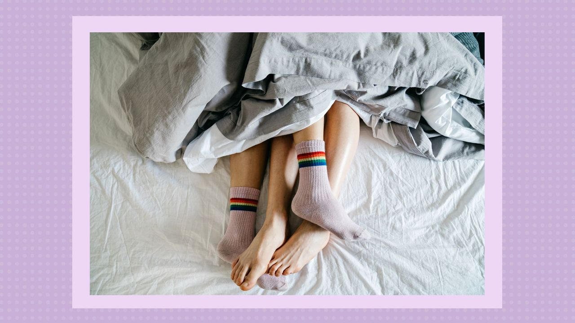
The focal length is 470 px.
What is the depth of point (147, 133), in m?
1.213
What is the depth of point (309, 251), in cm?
118.6
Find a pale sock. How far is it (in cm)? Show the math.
Pixel: (245, 232)
Edge pixels: (231, 187), (261, 287)
Size in the image = √((261 - 231)² + (287 - 187)²) = 104 px
Actual size ≈ 27.0 cm
Distance = focal length × actual size / size in the image = 470 × 27.0 / 104 = 122.0 cm
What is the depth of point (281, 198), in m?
1.242
